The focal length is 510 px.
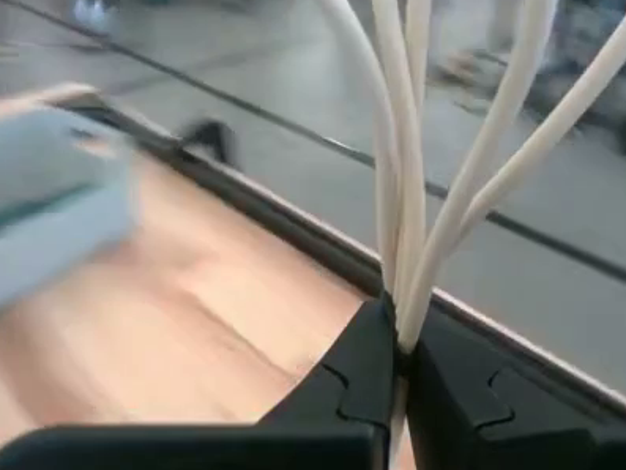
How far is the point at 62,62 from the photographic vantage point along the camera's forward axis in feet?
11.62

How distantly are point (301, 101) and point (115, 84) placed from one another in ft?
3.88

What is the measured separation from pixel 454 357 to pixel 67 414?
0.31 m

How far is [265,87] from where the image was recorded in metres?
3.17

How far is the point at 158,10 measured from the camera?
4.52 metres

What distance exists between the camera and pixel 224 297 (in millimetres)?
405

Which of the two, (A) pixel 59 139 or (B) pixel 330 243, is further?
(A) pixel 59 139

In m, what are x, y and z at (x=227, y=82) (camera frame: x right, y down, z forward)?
(-0.518, -0.935, 3.218)

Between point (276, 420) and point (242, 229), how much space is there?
0.42 meters

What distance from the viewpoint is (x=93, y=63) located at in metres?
3.52

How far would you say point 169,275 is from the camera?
426 mm

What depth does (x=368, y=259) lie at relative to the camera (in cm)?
41.1

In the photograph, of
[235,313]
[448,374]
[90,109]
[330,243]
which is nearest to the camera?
[448,374]

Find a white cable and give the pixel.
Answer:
[390, 155]

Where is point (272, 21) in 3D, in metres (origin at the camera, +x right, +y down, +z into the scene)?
(-0.331, -1.759, 4.281)

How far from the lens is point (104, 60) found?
358.2 cm

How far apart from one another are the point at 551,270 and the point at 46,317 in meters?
1.69

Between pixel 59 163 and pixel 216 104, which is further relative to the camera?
pixel 216 104
